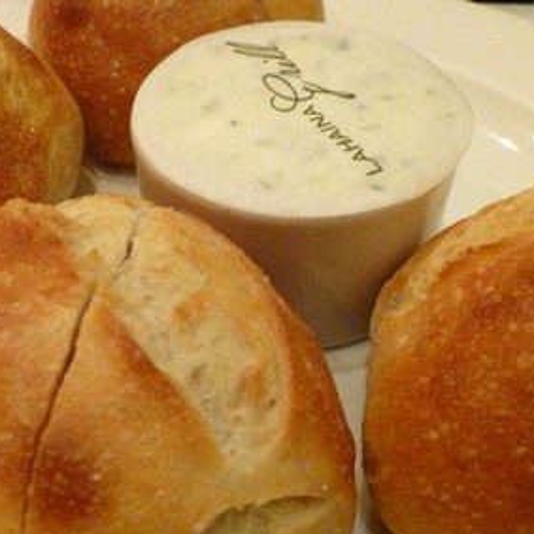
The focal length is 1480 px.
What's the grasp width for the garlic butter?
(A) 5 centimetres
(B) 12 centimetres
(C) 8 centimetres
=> (A) 5 centimetres
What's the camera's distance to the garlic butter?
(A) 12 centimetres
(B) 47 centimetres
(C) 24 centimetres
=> (C) 24 centimetres
